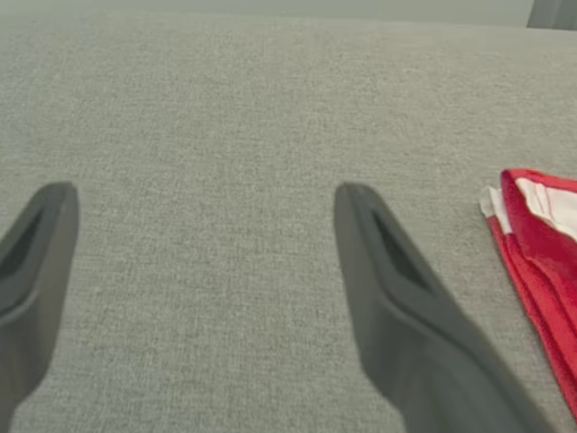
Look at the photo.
Which of the spot at (209, 281) and the spot at (400, 316) is at the front, depth-wise? spot at (400, 316)
Can you estimate how far the spot at (255, 349) is from the spot at (509, 95), in cm? Round it. 24
Could you work out the distance between the spot at (209, 281) and the spot at (326, 151), in cm? Round it. 10
How far is the spot at (106, 262) located from the spot at (523, 272), in cm? Round it. 16
Can you tell if the spot at (509, 95) is more than 20 centimetres away from the camera? Answer yes or no. yes
Is the spot at (106, 262) nearer to the camera than the spot at (326, 151), or the other way round? spot at (106, 262)
Let me know whether the spot at (255, 349) is farther from the camera than 10 centimetres. Answer yes or no. yes
Could you estimate how far the spot at (523, 272) is from the camera, in cm? Round it. 27
